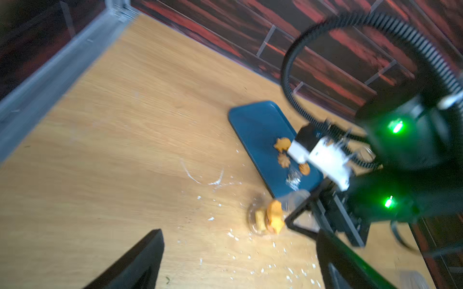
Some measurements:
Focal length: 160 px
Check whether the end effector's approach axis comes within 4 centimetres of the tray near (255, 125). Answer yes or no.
No.

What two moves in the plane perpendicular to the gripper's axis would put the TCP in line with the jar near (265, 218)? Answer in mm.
Right 55 millimetres, down 169 millimetres.

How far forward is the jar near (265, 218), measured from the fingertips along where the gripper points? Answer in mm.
159 millimetres.

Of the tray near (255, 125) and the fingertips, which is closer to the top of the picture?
The tray near (255, 125).

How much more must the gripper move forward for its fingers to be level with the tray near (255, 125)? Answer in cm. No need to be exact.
40 centimetres.

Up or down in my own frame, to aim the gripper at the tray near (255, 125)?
Down.

